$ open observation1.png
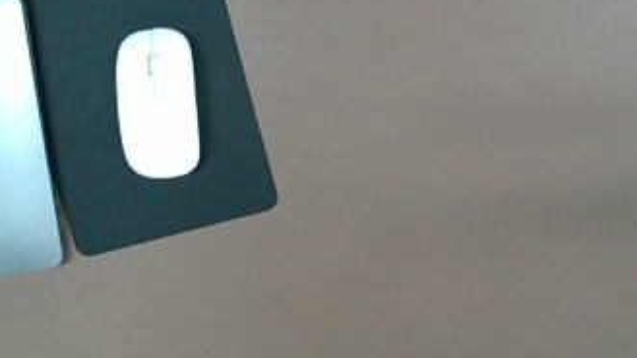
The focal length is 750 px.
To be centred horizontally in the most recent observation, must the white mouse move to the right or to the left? Right.
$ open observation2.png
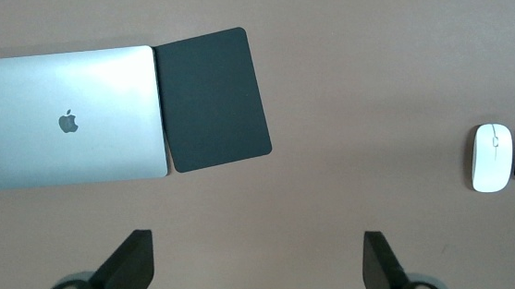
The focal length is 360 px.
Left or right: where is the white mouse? Right.
